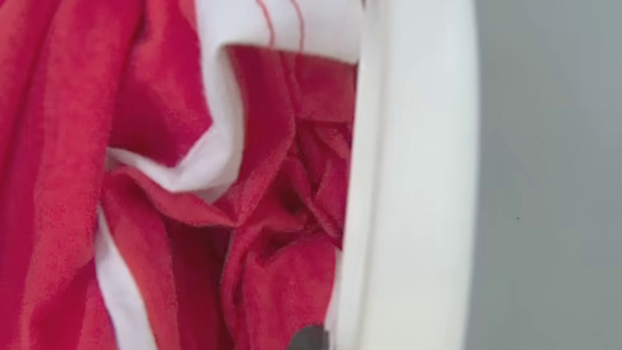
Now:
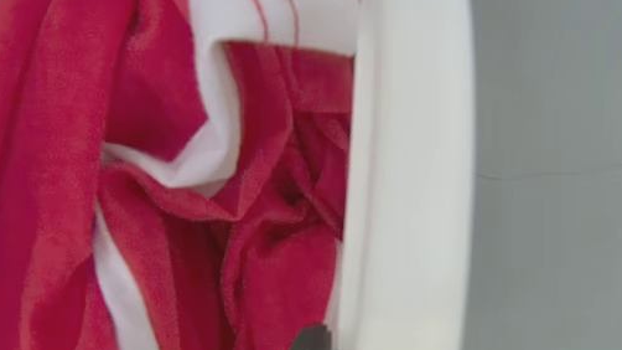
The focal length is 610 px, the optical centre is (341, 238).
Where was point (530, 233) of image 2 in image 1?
[526, 210]
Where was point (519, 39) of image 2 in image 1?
[513, 10]
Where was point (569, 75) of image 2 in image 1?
[564, 46]
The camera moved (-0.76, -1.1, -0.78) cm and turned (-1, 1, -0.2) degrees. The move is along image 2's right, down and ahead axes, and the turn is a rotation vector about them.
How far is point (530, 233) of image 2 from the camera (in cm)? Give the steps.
Same point in image 1: (526, 210)
Lens distortion: small
Corrected for the turn = (526, 210) rotated by (1, -1, 0.2) degrees = (515, 200)
Parallax in y = 200 − 233 = -33 px
Pixels from centre = 200 − 238 = -38 px
Depth = (focal length × move down − pixels from centre × move ahead) / parallax = (610 × (-1.1) − (-38) × (-0.78)) / (-33) = (-671 − 29.64) / (-33) = -700.64 / (-33) = 21.2 cm
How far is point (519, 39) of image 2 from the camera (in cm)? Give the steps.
Same point in image 1: (513, 10)
Lens distortion: small
Corrected for the turn = (513, 10) rotated by (1, -1, 0.2) degrees = (503, -1)
Parallax in y = -1 − 39 = -40 px
Pixels from centre = -1 − 238 = -239 px
Depth = (focal length × move down − pixels from centre × move ahead) / parallax = (610 × (-1.1) − (-239) × (-0.78)) / (-40) = (-671 − 186.42) / (-40) = -857.42 / (-40) = 21.4 cm
